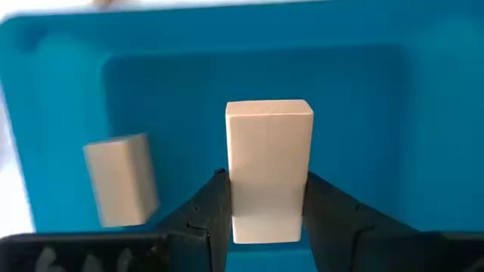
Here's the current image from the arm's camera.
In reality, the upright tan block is one inch wide.
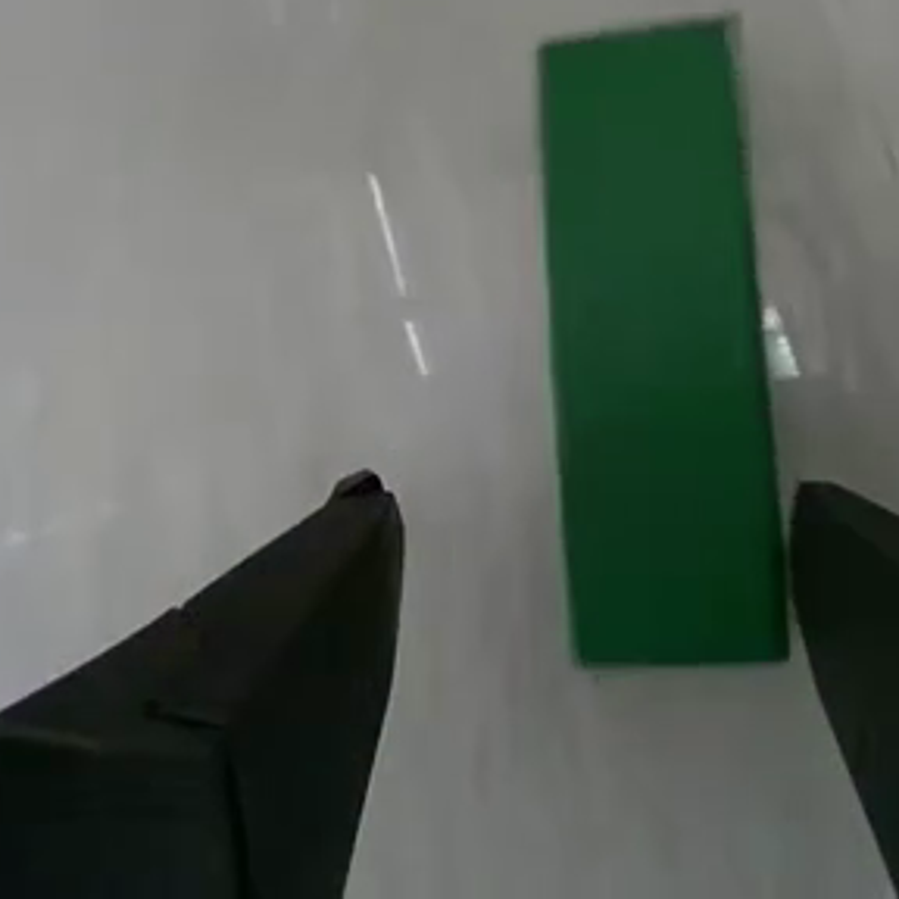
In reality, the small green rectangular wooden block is one inch wide.
